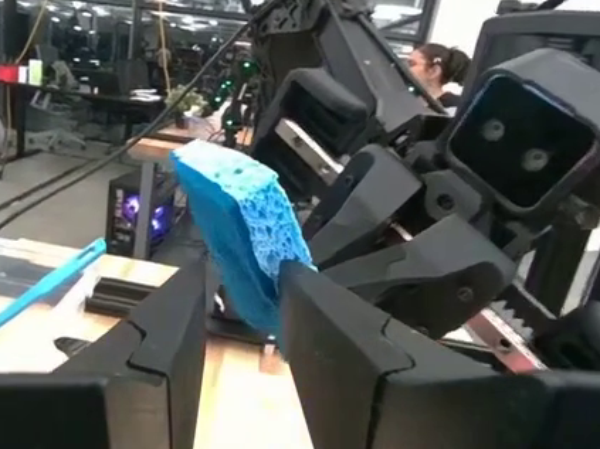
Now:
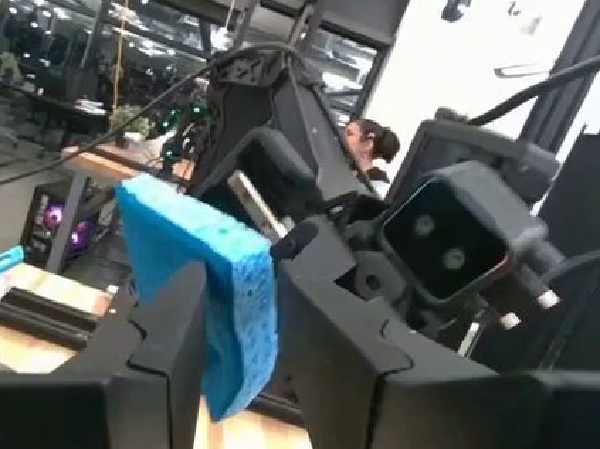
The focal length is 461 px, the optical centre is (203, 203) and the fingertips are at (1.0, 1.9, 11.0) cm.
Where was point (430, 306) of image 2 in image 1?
[516, 216]
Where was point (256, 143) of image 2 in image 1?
[295, 85]
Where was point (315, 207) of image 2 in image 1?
[378, 141]
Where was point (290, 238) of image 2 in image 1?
[346, 174]
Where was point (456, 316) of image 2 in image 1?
[550, 223]
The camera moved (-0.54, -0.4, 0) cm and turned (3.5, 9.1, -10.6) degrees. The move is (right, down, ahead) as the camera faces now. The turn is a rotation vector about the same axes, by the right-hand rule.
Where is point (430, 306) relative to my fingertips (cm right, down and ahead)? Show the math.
Same point in image 1: (516, 216)
Lens distortion: too large to triangulate
Depth by eye ≈ 19.5 cm
Right of the camera = (x - centre x) * depth / focal length = (430 - 203) * 19.5 / 461 = 9.6 cm
Down from the camera = (y - centre y) * depth / focal length = (306 - 203) * 19.5 / 461 = 4.4 cm
Offset = (right, down, depth) - fingertips = (9.6, 4.4, 19.5) - (1.0, 1.9, 11.0) = (8.6, 2.5, 8.5) cm
Between the fingers? no
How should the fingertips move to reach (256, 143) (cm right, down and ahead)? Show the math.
Same point in image 1: (295, 85)
Lens distortion: small, but the shift is too small to rely on once the turn is undone
Depth by eye ≈ 23.7 cm
Right of the camera = (x - centre x) * depth / focal length = (256 - 203) * 23.7 / 461 = 2.7 cm
Down from the camera = (y - centre y) * depth / focal length = (143 - 203) * 23.7 / 461 = -3.1 cm
Offset = (right, down, depth) - fingertips = (2.7, -3.1, 23.7) - (1.0, 1.9, 11.0) = (1.7, -5.0, 12.7) cm
Between the fingers? no
